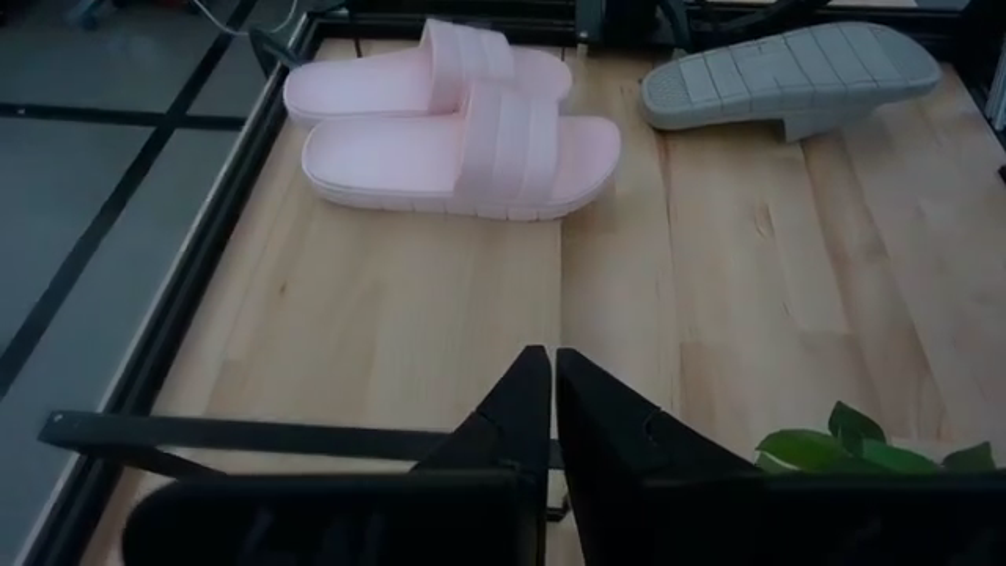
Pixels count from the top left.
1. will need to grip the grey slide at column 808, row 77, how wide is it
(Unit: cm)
10.4 centimeters.
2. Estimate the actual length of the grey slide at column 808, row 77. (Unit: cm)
25.6 centimeters.
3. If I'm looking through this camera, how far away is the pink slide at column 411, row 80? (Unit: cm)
43.8 centimeters.
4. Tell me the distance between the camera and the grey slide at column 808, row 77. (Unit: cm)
46.0 centimeters.
